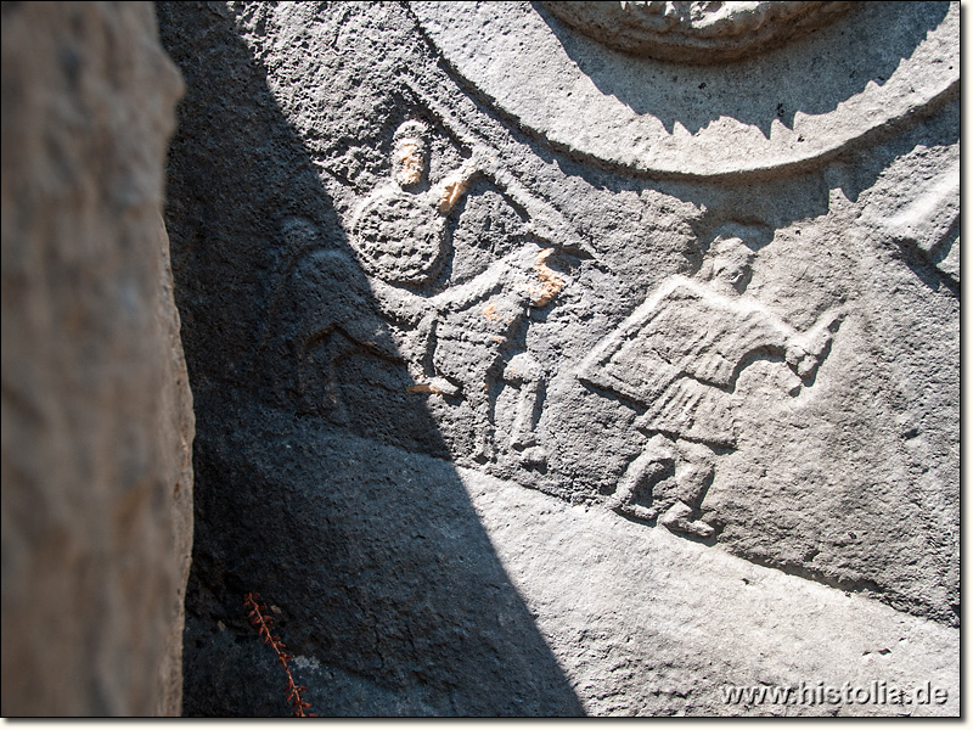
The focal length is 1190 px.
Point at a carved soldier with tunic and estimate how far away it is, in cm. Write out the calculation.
Pixel: (695, 377)
Edge pixels: (634, 516), (748, 248)
Apparent span = √((748 − 634)² + (516 − 248)²) = 291 px
Actual span ≈ 28.0 cm
Depth = focal length × actual span ÷ apparent span = 1190 × 28.0 ÷ 291 = 114.5 cm
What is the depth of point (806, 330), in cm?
112.8
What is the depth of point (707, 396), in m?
1.144
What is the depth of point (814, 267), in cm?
112.5
